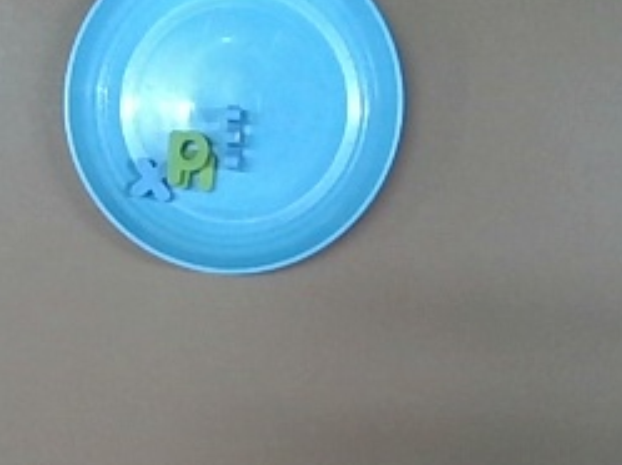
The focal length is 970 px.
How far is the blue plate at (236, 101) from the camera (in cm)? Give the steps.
Real size ≈ 19.8 cm
Edges: (66, 102), (400, 102)
Apparent size = 400 − 66 = 334 px
Distance = focal length × real size ÷ apparent size = 970 × 19.8 ÷ 334 = 57.5 cm
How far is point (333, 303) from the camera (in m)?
0.606
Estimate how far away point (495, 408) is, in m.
0.612
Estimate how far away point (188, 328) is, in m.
0.611
